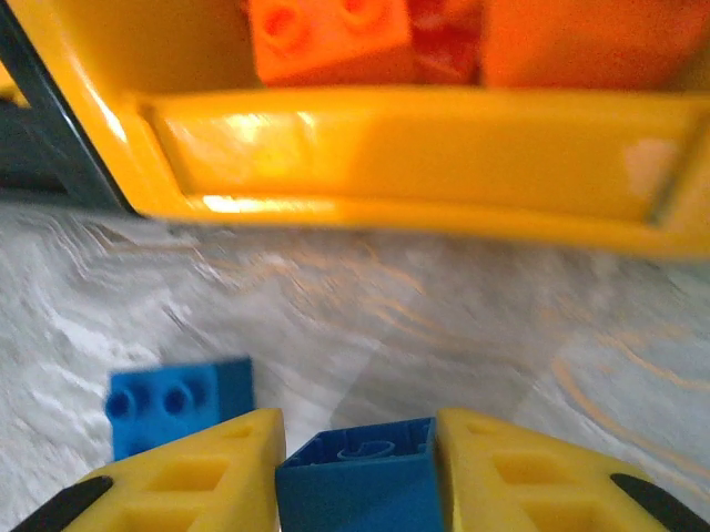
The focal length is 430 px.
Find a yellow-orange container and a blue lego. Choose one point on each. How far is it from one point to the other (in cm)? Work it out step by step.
Yellow-orange container: pixel (582, 169), depth ≈ 6.9 cm
Blue lego: pixel (358, 479), depth ≈ 7.7 cm
Gap in the image plane ≈ 6.4 cm
Depth gap = 7.7 − 6.9 = 0.8 cm
Total distance = √(gap in the image plane² + depth gap²) = √(6.4² + 0.8²) = 6.4 cm
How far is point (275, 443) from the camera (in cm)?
8.3
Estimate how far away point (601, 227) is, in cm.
7.3
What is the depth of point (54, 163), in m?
0.095
